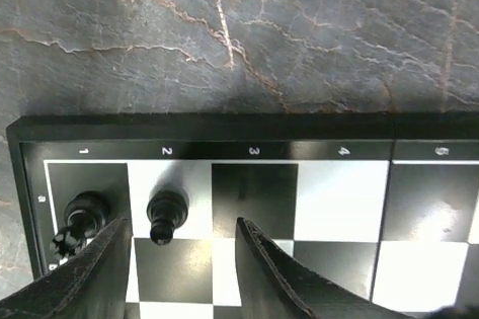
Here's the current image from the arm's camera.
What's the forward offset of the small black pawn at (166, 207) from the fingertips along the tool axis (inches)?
0.5 inches
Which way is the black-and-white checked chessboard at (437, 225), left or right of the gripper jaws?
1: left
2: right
2
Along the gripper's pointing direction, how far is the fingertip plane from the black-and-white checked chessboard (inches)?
0.3 inches
